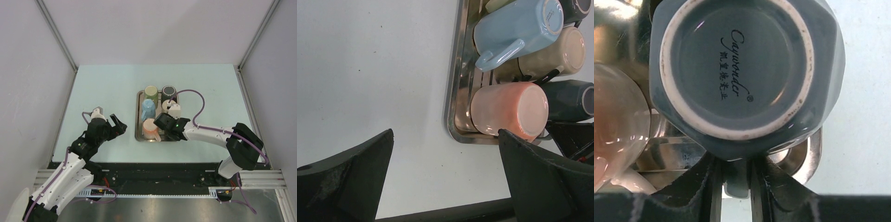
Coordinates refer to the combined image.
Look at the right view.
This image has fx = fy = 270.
distance from the upside-down grey mug @ [742, 62] to the tray @ [620, 8]	15 cm
which nearer the tray @ [620, 8] or the upside-down grey mug @ [742, 62]	the upside-down grey mug
front-most of point [708, 117], point [869, 55]	point [708, 117]
